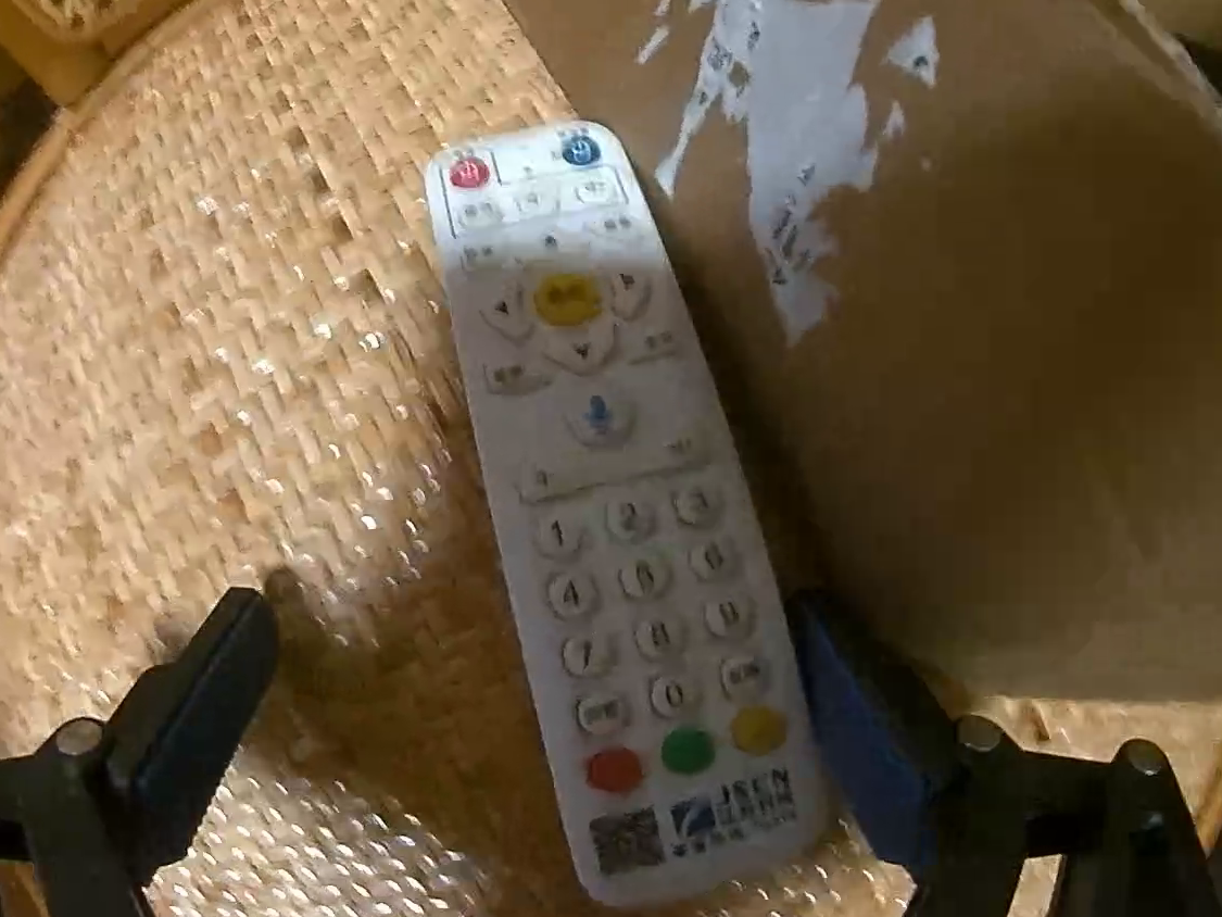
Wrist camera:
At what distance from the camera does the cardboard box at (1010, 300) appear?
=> About 0.056 m from the camera.
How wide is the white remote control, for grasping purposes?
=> About 0.041 m.
